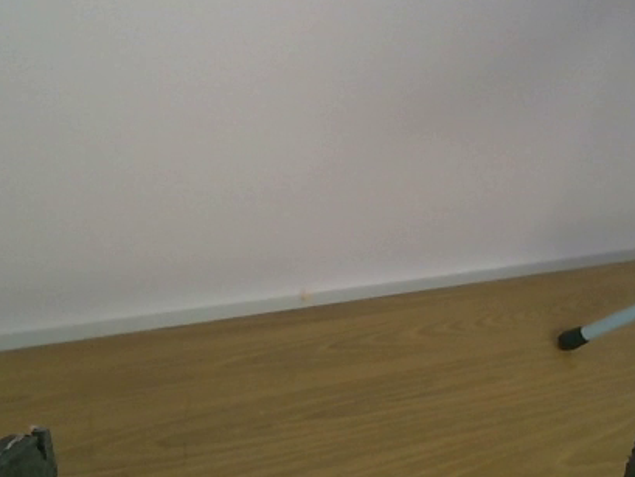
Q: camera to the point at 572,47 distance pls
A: About 58.1 centimeters.
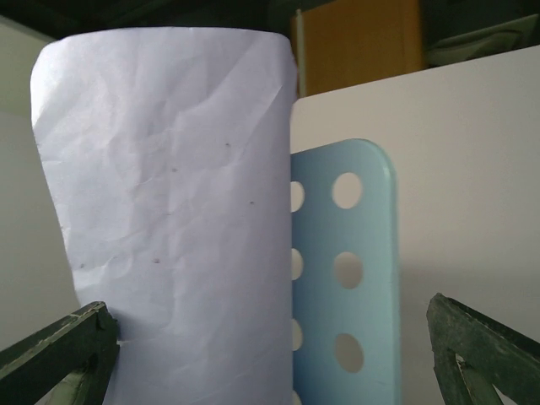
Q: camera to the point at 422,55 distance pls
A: About 176.6 centimeters.
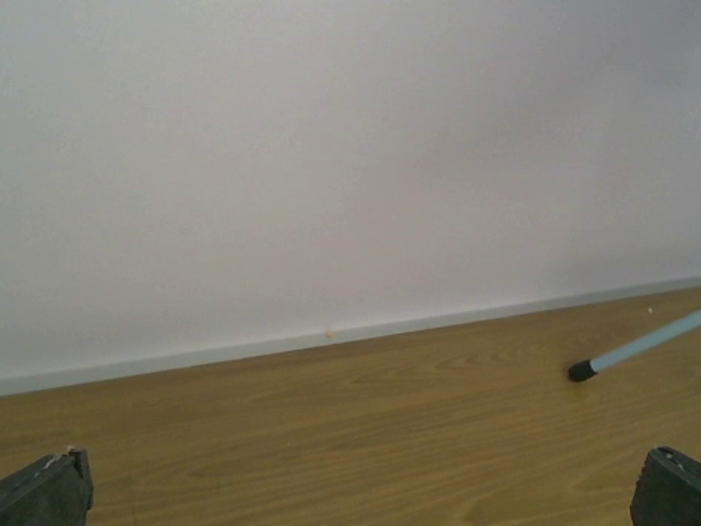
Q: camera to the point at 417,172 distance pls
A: About 58.0 centimeters.
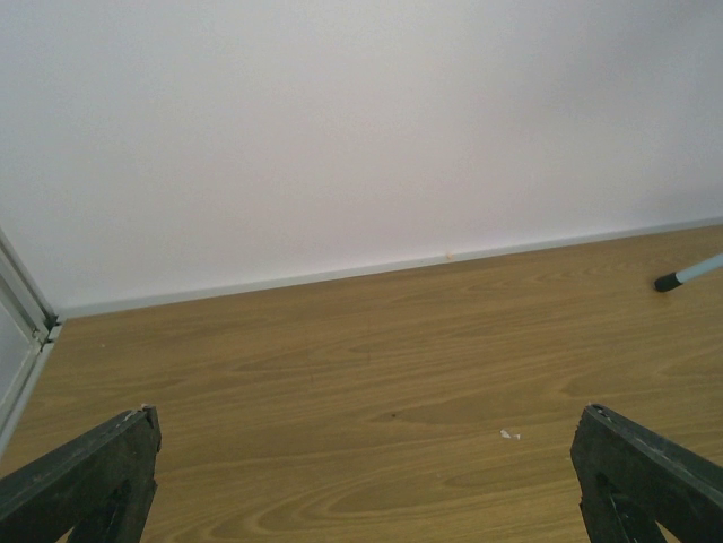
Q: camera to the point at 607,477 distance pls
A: About 8.2 centimeters.
